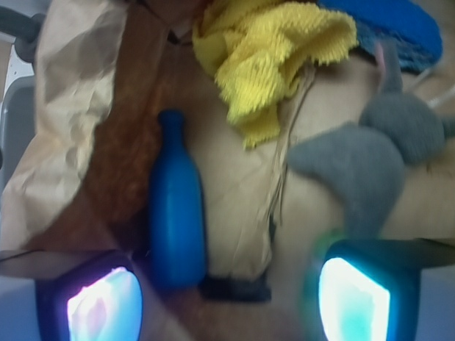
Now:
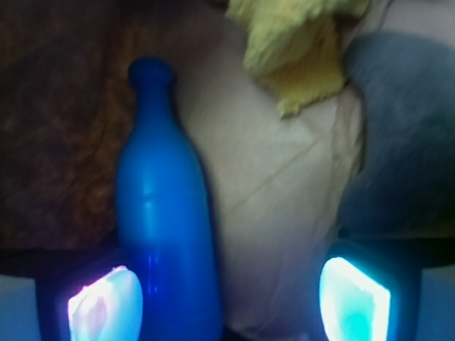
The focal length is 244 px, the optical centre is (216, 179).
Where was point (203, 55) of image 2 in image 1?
[204, 109]
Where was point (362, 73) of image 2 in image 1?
[288, 129]
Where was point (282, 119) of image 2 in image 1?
[246, 149]
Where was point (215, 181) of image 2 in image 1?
[206, 183]
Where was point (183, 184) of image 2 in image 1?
[188, 183]
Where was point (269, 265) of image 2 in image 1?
[234, 234]
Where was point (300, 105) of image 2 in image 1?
[255, 142]
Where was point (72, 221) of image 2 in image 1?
[116, 201]
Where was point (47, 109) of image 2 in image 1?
[111, 133]
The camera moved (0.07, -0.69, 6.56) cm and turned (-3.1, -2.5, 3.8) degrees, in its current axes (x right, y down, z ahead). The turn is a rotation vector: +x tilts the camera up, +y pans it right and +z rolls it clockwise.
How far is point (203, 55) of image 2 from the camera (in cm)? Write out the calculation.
Match in image 1: (204, 109)
Lens distortion: small
With the camera's turn undone = (204, 109) rotated by (3.1, 2.5, -3.8) degrees = (209, 95)
Disparity in y = 95 - 55 = 40 px
Pixels from centre = 95 - 179 = -84 px
Depth = (focal length * move down - pixels from centre * move ahead) / disparity = (244 * (-0.69) - (-84) * 6.56) / 40 = (-168.36 - (-551.04)) / 40 = 382.68 / 40 = 9.6 cm
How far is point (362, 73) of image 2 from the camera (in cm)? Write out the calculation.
Match in image 1: (288, 129)
Lens distortion: too large to triangulate
Depth ≈ 7.1 cm
